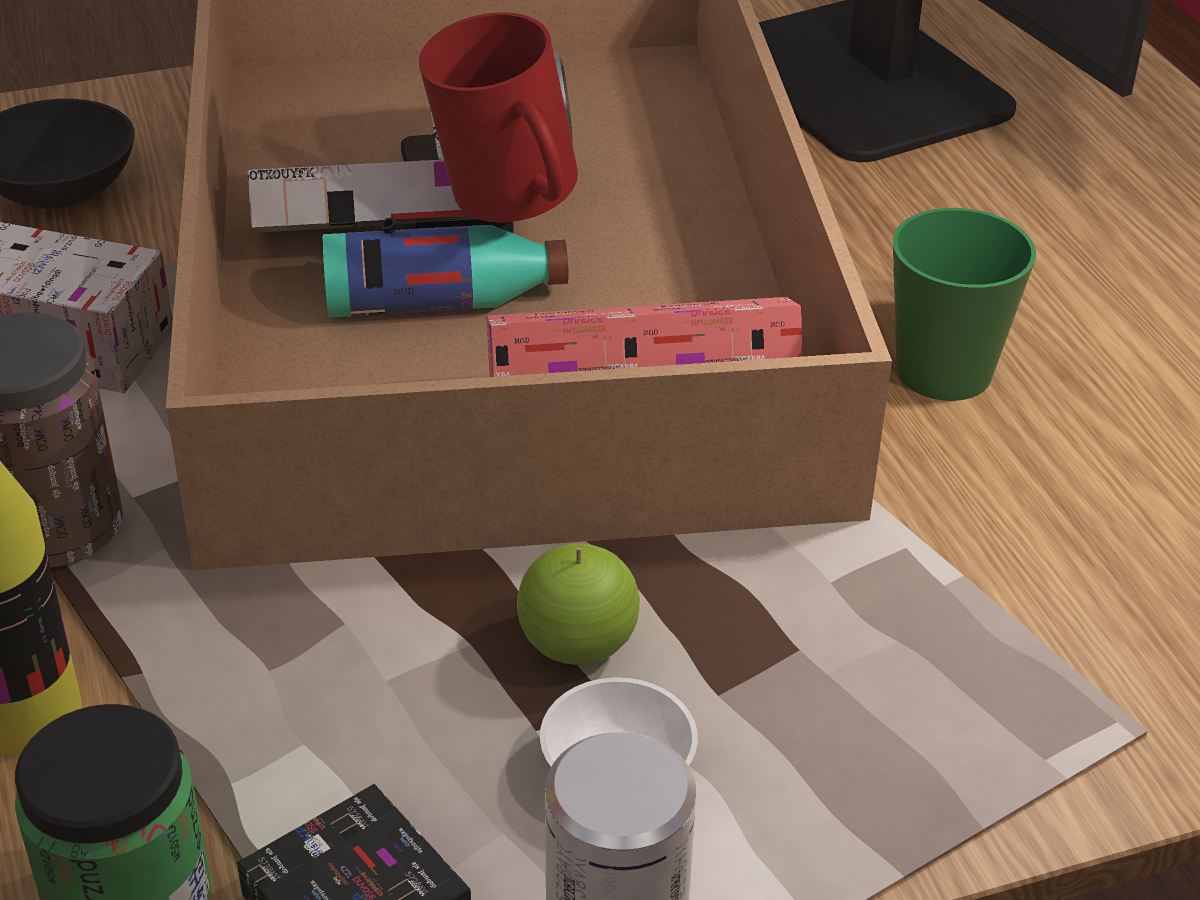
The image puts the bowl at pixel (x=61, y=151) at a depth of 1450mm.
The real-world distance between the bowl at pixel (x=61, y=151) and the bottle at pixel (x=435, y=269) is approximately 366mm.
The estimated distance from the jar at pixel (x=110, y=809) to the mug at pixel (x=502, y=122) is 522mm.
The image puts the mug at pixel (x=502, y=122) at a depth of 1191mm.
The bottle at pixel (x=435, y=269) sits 1265mm from the camera.
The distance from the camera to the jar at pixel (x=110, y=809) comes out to 848mm.
